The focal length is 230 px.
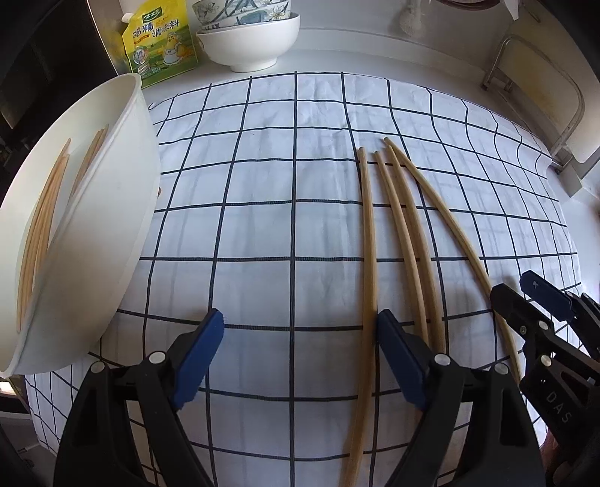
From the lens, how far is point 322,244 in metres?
0.134

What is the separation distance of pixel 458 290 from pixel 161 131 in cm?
29.4

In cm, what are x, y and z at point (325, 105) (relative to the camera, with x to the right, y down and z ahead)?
(2.4, -13.6, 18.2)

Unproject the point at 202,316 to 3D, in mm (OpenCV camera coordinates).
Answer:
(-55, 37, 119)

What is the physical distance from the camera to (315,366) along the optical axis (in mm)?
109

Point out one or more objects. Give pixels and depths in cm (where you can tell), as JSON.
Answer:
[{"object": "yellow seasoning pouch", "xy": [157, 38]}, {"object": "white tub", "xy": [112, 224], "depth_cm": 8.7}]

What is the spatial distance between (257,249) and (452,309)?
127 mm

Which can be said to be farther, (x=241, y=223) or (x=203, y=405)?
(x=241, y=223)

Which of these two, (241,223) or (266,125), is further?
(266,125)

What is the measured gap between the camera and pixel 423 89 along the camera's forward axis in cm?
17.0

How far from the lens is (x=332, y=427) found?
0.312 ft

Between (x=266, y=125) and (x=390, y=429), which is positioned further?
(x=266, y=125)

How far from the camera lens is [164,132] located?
18.1 centimetres

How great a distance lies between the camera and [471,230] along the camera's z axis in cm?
13.8

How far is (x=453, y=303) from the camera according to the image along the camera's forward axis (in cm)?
11.9

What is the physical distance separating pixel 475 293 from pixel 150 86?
508 millimetres

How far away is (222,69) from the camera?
0.804 feet

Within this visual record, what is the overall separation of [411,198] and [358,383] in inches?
4.80
